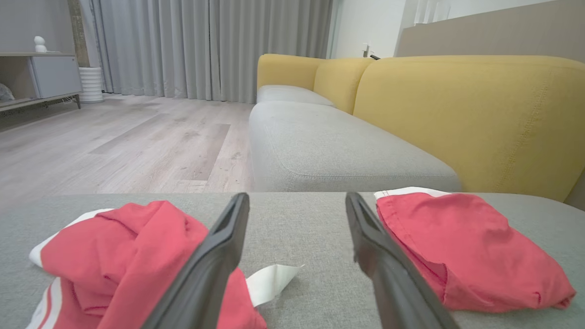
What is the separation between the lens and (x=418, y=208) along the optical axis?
0.282 metres

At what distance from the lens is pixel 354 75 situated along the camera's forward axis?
5.324 ft

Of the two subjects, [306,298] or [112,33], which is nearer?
[306,298]

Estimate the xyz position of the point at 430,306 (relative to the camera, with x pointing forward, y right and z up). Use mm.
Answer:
(62, 38, -39)

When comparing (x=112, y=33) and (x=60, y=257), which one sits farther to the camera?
(x=112, y=33)

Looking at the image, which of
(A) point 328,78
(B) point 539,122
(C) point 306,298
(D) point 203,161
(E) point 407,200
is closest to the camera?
(C) point 306,298

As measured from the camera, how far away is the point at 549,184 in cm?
62.9

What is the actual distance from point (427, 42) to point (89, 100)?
3.101 m

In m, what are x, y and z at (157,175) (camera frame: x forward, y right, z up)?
(1.198, -0.668, -0.053)

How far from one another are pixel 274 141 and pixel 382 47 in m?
1.576

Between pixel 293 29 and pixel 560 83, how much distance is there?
322.2 cm

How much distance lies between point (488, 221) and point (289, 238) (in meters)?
0.234

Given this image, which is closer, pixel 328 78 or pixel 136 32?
pixel 328 78

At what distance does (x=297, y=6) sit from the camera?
10.496 feet

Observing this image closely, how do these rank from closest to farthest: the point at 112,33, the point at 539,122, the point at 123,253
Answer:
the point at 123,253 < the point at 539,122 < the point at 112,33

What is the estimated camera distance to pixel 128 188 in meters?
1.055

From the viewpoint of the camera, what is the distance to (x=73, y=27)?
2362 millimetres

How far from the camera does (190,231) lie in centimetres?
19.7

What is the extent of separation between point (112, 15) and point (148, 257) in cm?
390.2

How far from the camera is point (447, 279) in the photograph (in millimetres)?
198

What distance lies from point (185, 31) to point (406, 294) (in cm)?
373.5

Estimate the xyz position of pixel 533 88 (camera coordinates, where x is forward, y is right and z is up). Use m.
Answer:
(0.577, 0.597, 0.189)

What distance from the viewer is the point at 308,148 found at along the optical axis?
68.1 centimetres
